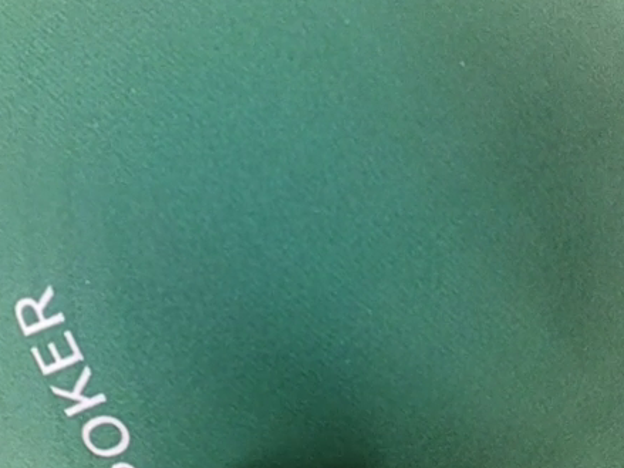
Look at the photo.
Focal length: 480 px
Question: The point at x=401, y=115 — depth?
Answer: 88 mm

Question: How far does the camera sit from the point at x=619, y=386?
Answer: 97 mm

Question: From this vantage point, how far off is the point at x=115, y=347?
Answer: 86 mm

Question: Not the pixel distance, the real one: how far is the point at x=401, y=115 from the point at x=496, y=276?
Answer: 37 mm

Question: If you stretched a string from the point at x=118, y=441 straight to the point at x=130, y=188, how long would it be?
Answer: 51 mm

